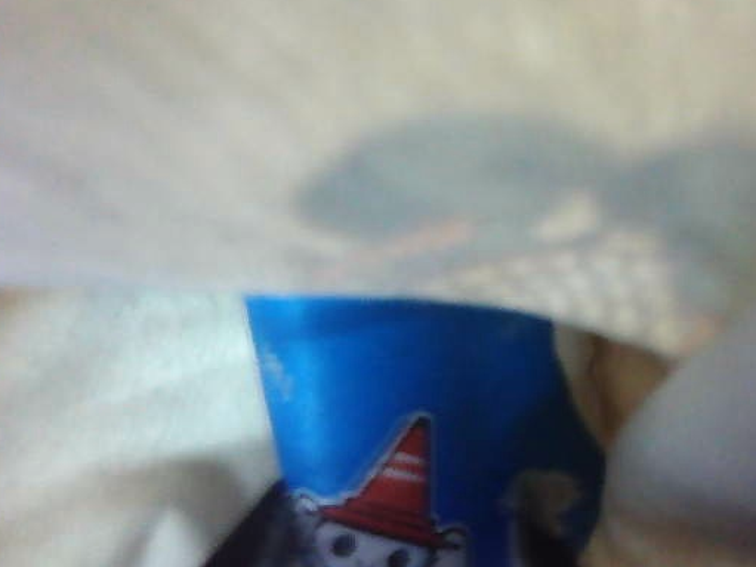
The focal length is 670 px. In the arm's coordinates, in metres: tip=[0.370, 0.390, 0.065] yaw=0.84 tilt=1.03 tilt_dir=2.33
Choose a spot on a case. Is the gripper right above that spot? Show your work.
Case: at (410, 438)
Where the gripper would land: (399, 474)
Offset right in the image ≈ 0.001 m
Offset up in the image ≈ 0.003 m
Image right, in the arm's axes = (cos(yaw), sin(yaw)) = (cos(0.84), sin(0.84)) = (0.667, 0.745)
Image up, in the arm's axes = (-sin(yaw), cos(yaw)) = (-0.745, 0.667)
Move = offset right × image right + offset up × image up = 0.001 × (0.667, 0.745) + 0.003 × (-0.745, 0.667) = (-0.002, 0.003) m
New position = tip + move = (0.370, 0.390) + (-0.002, 0.003) = (0.368, 0.393) m
Length of the move = √((-0.002)² + 0.003²) = 0.004 m
Lined up (within 0.02 m)? 0.004 < 0.02, so yes
